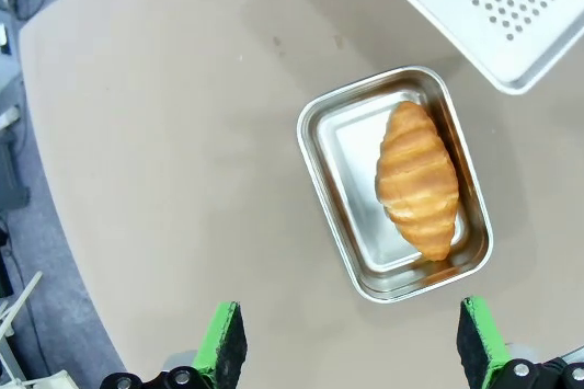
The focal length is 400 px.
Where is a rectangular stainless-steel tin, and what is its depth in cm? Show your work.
Location: (342, 124)
Opposite edges: (324, 210), (470, 159)
Apparent size = sqrt((470 - 324)^2 + (210 - 159)^2) = 155 px
True size ≈ 13.3 cm
Distance from the camera = focal length * true size / apparent size = 400 * 13.3 / 155 = 34.3 cm
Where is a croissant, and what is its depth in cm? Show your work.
Location: (418, 181)
Opposite edges: (417, 105), (417, 249)
Apparent size = 249 - 105 = 144 px
True size ≈ 12.7 cm
Distance from the camera = focal length * true size / apparent size = 400 * 12.7 / 144 = 35.3 cm
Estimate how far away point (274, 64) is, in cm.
35.7
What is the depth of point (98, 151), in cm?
38.0
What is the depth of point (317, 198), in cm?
37.8
